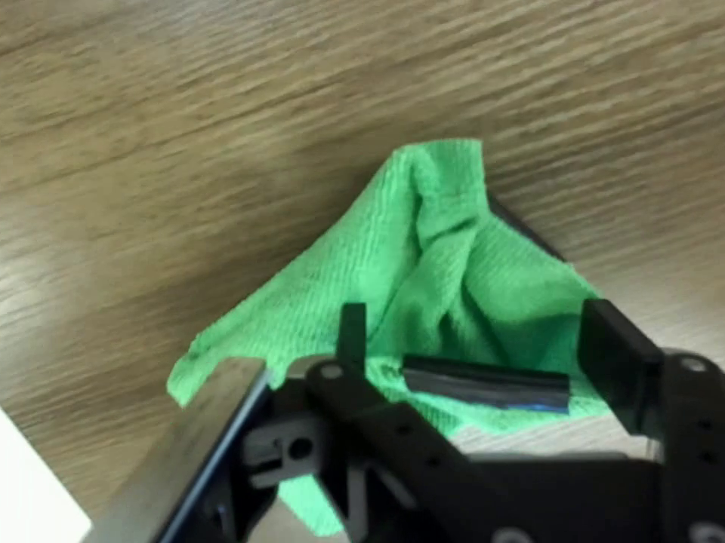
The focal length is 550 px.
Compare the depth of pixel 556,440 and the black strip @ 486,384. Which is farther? Pixel 556,440 is more distant.
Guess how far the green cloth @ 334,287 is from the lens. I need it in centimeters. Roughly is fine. Depth: 17 centimeters.
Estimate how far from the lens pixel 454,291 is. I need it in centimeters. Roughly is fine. It's roughly 17 centimeters from the lens.
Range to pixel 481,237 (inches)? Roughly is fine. Approximately 7 inches.
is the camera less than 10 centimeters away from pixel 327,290 no
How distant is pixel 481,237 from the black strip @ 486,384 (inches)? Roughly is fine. Around 2 inches.
